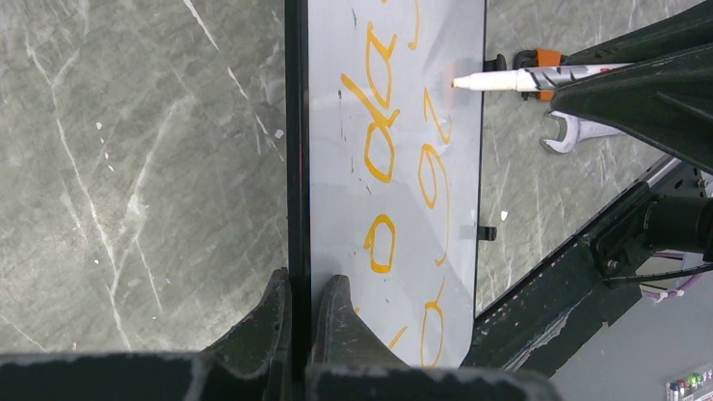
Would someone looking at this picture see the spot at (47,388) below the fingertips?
Yes.
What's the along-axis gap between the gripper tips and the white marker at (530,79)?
Still 3 inches.
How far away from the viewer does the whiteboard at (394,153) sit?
About 8 inches.
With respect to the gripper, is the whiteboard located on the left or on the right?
For the whiteboard, it's right.
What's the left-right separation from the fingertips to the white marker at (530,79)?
It comes to 4 inches to the right.
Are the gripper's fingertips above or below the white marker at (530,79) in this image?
In the image, the gripper's fingertips are below the white marker at (530,79).
